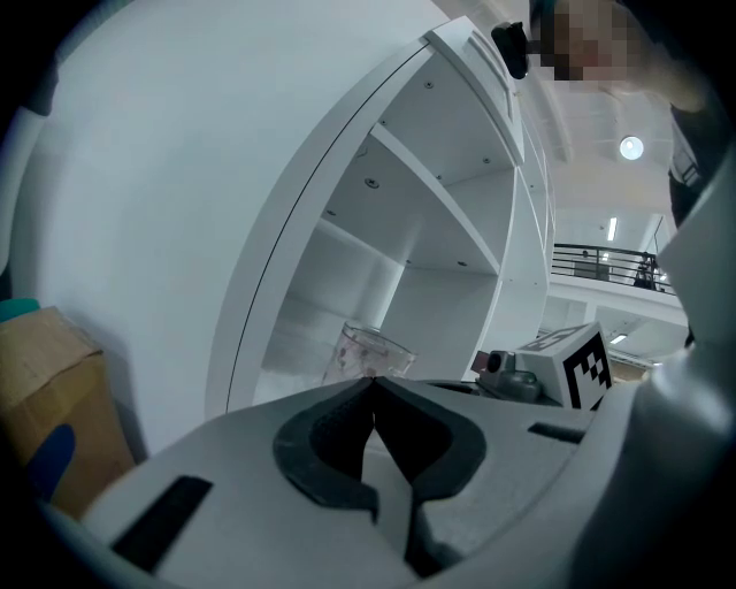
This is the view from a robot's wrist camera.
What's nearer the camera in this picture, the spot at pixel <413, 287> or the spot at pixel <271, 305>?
spot at pixel <271, 305>
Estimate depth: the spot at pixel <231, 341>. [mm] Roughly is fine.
81
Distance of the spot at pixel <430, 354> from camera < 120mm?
No
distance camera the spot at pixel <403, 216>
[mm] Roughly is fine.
198
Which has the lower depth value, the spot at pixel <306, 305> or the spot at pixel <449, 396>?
spot at pixel <449, 396>
